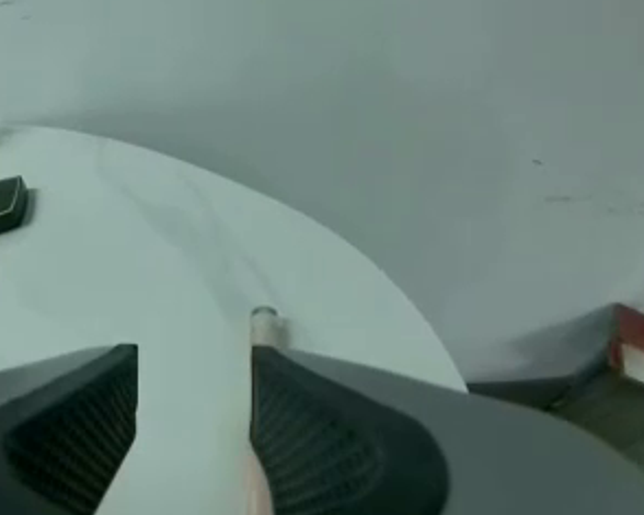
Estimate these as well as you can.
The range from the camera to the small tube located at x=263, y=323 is 20 cm.
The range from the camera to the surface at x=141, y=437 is 15 cm.
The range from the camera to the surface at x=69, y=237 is 21 cm.
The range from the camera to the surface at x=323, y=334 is 21 cm.
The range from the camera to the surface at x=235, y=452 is 15 cm.
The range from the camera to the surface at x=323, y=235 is 26 cm.
